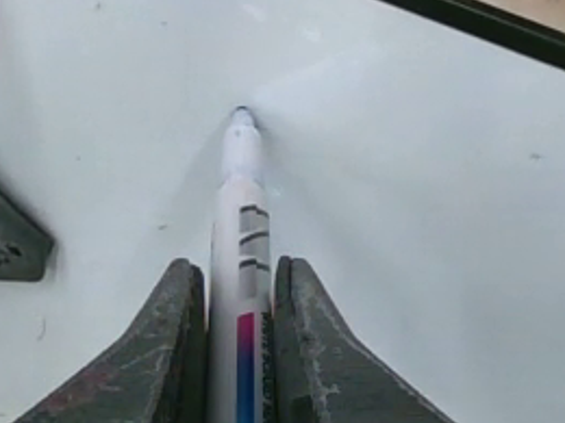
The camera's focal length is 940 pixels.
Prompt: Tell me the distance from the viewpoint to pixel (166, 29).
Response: 20 cm

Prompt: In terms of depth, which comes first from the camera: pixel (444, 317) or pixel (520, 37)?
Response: pixel (520, 37)

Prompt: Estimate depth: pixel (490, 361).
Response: 22 cm

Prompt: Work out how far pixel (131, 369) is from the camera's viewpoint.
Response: 10 cm

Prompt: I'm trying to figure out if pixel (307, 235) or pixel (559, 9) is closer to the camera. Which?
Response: pixel (307, 235)

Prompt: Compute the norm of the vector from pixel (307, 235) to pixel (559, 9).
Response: 24 cm

